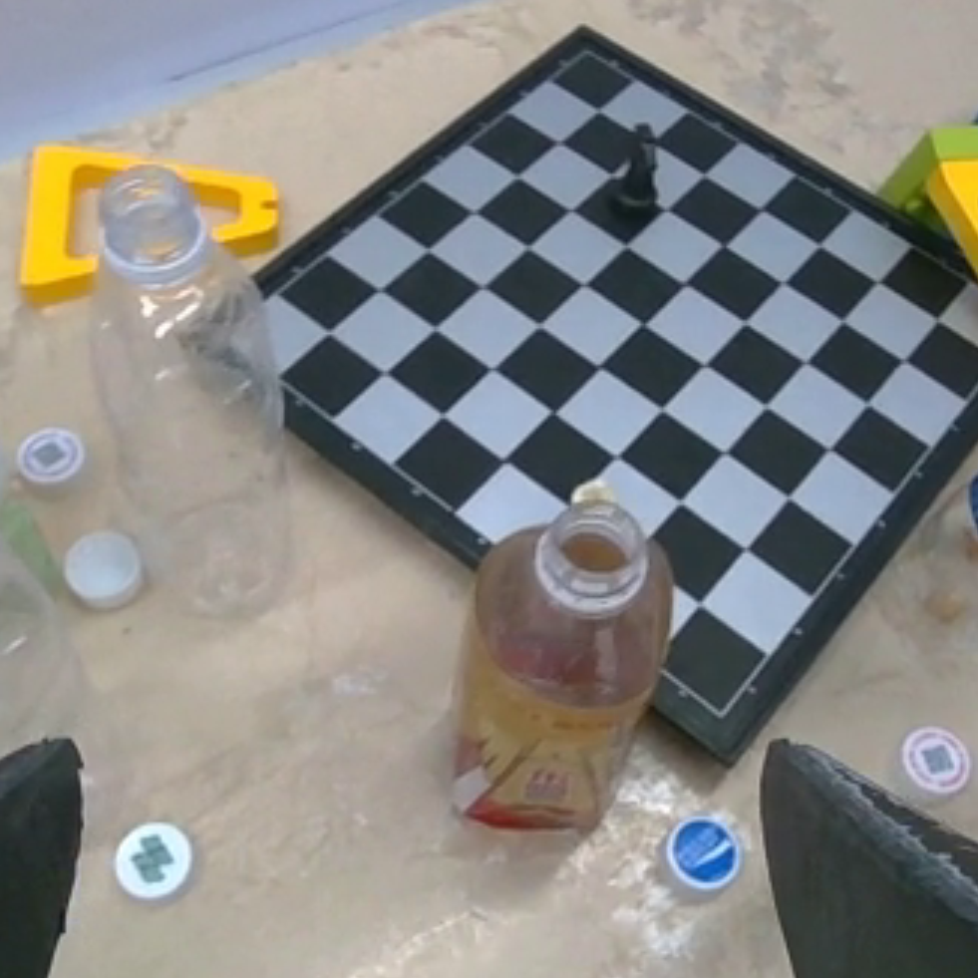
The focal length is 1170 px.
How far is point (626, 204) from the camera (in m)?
0.59
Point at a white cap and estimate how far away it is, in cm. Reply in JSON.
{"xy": [100, 566], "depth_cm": 49.1}
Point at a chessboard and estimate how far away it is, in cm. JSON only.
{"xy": [779, 363], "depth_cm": 55.9}
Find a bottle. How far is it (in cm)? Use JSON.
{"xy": [566, 632], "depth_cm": 33.1}
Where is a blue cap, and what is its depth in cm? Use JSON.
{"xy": [698, 850], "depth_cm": 45.1}
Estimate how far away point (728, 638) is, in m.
0.49
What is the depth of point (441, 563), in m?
0.52
